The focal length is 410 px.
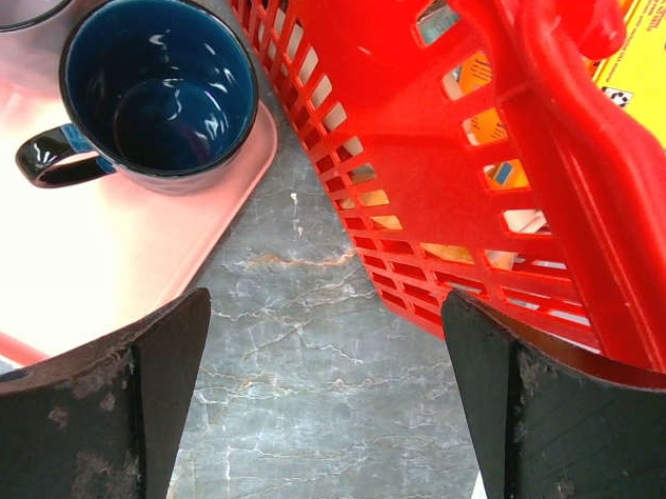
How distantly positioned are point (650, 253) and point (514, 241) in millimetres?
53

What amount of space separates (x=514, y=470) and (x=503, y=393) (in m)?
0.02

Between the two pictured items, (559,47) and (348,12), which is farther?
(348,12)

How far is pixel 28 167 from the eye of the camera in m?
0.19

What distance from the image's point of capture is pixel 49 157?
187 millimetres

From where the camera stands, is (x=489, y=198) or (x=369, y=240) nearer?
(x=489, y=198)

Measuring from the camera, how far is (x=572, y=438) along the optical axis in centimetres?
7.1

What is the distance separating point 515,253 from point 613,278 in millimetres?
47

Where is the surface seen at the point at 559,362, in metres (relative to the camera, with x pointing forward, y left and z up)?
(0.080, -0.044, -0.022)

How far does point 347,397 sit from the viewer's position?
31.4 centimetres

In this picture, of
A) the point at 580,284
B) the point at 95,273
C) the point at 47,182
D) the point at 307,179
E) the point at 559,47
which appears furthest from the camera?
the point at 307,179

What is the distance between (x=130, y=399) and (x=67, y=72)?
0.539 feet

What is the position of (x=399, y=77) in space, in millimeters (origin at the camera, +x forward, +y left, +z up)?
(143, -23, 60)

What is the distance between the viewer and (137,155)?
0.26m

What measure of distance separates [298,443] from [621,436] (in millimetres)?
276

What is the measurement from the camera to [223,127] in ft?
0.90

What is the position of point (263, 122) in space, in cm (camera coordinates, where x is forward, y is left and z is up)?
(29.1, 4.9, 9.0)

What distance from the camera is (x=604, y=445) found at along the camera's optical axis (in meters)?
0.06

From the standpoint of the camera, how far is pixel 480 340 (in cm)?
11.3

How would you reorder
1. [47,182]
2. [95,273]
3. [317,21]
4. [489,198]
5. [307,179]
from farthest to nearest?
1. [307,179]
2. [95,273]
3. [47,182]
4. [317,21]
5. [489,198]

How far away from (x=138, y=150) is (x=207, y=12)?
4.11 inches

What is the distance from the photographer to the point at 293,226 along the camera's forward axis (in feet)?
1.00

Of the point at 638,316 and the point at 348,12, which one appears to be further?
the point at 348,12
